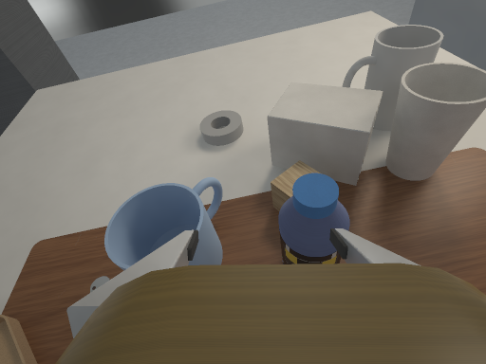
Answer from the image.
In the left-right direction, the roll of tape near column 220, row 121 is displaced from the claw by 4.6 centimetres to the left.
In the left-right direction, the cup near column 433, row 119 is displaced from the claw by 16.3 centimetres to the right.
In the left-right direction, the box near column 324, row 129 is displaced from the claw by 7.6 centimetres to the right.
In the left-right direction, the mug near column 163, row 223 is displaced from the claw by 9.9 centimetres to the left.
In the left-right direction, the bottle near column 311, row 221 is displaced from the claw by 3.7 centimetres to the right.
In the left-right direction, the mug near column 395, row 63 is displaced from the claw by 16.9 centimetres to the right.
